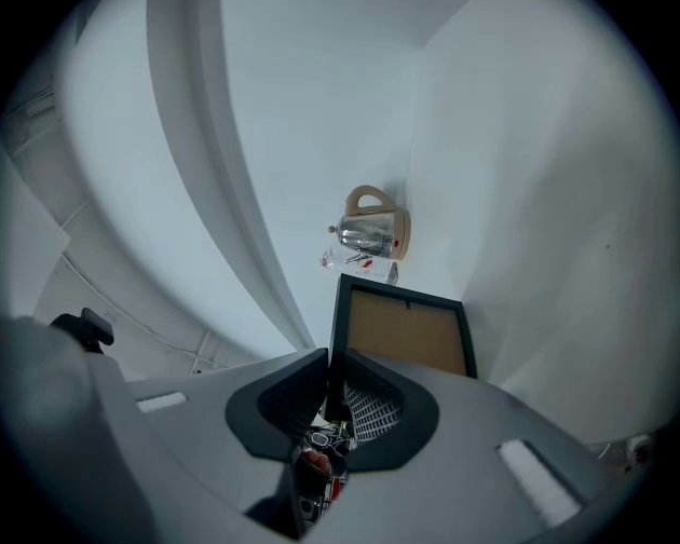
which farther the surface at (x=321, y=164) or the surface at (x=433, y=244): surface at (x=321, y=164)
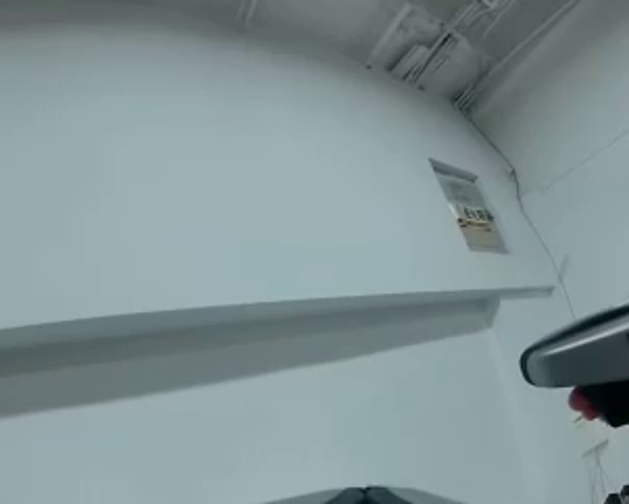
which farther the surface at (x=563, y=171) or the surface at (x=477, y=82): surface at (x=477, y=82)
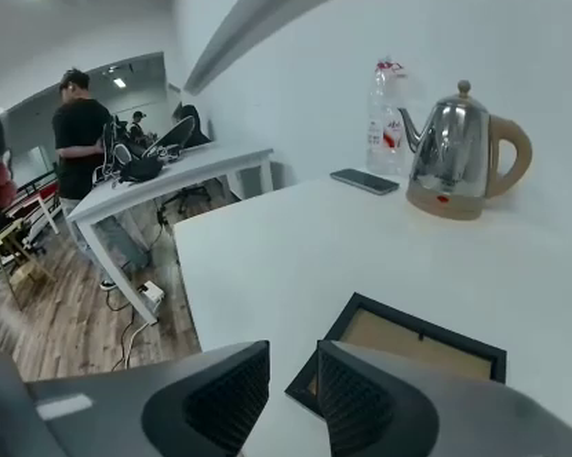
which farther the surface at (x=236, y=193) or the surface at (x=432, y=231): surface at (x=236, y=193)
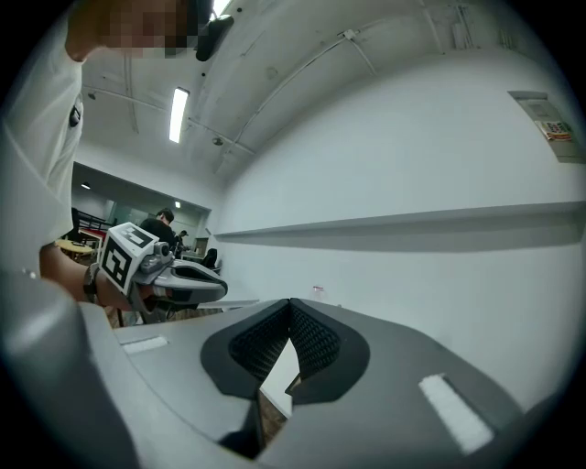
which farther the surface at (x=365, y=286) or the surface at (x=316, y=285): surface at (x=316, y=285)
